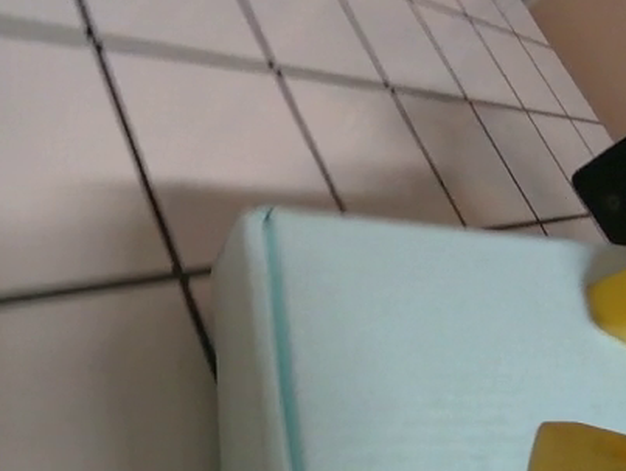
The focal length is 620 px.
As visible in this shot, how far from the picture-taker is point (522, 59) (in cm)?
60.3

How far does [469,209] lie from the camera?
1.212ft

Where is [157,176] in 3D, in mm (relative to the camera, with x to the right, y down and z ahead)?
(-56, -21, 215)

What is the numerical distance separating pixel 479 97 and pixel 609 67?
0.335 m

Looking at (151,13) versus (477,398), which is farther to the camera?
(151,13)

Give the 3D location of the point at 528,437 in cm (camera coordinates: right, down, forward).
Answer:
(5.8, 5.5, 17.4)

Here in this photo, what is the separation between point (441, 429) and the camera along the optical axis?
161 millimetres

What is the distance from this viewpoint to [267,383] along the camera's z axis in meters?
0.146

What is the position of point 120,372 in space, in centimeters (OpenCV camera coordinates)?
(-5.5, 3.9, 17.0)

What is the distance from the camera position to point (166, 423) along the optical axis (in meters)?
0.172

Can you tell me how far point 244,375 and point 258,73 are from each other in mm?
174

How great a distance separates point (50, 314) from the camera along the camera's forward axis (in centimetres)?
16.4

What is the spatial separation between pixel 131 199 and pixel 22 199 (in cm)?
3.7

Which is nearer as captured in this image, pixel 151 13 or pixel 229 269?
pixel 229 269

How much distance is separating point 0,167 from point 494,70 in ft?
1.467

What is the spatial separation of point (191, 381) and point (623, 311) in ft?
0.453

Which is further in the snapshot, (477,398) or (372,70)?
(372,70)

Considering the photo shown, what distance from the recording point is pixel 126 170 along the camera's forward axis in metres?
0.207

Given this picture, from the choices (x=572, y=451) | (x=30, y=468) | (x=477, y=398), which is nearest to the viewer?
(x=572, y=451)

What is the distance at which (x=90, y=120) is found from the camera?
8.13 inches

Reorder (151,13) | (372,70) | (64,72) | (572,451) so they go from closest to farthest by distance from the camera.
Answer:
(572,451)
(64,72)
(151,13)
(372,70)

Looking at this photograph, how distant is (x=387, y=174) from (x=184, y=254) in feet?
0.489

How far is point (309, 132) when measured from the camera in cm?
29.5
